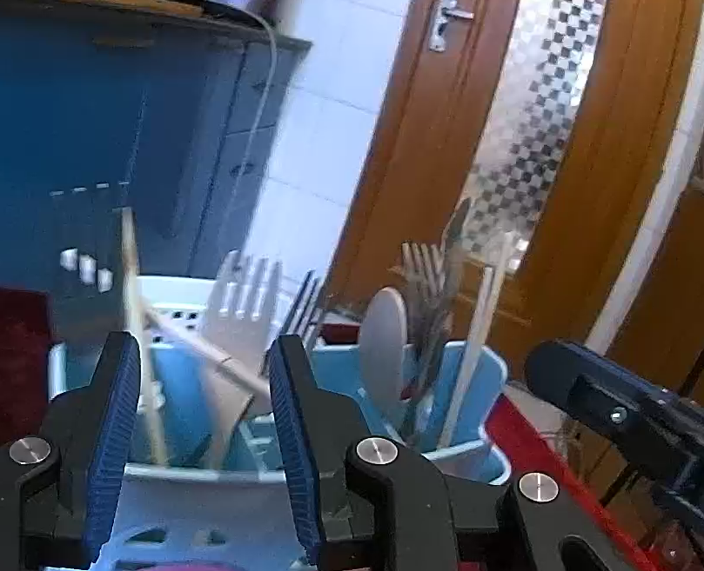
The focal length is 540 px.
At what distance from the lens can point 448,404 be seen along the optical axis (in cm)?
26.0

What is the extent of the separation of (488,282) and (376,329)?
0.250ft

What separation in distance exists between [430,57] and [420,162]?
0.31 meters

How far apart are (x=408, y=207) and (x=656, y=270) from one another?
0.79 metres

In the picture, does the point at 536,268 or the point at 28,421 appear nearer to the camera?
the point at 28,421

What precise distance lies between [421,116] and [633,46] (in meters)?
0.70

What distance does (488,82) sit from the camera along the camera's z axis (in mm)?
1436

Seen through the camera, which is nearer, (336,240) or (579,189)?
(579,189)

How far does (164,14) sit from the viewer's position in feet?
2.45

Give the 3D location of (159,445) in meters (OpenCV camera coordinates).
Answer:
(-0.065, 0.059, 0.178)

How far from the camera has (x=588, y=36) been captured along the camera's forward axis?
1.33m

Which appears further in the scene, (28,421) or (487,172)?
(487,172)

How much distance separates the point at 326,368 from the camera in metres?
0.22

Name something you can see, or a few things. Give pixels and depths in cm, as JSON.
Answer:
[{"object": "light blue utensil holder", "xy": [186, 519], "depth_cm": 13.9}, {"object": "wooden door", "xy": [526, 66], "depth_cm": 140.2}, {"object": "wooden spoon", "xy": [384, 336], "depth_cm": 20.4}]

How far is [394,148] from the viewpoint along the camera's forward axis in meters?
1.55

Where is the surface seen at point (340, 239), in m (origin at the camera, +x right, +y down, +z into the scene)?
(-0.035, -0.143, 1.683)

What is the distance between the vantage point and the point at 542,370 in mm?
172

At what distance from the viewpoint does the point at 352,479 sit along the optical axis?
84mm
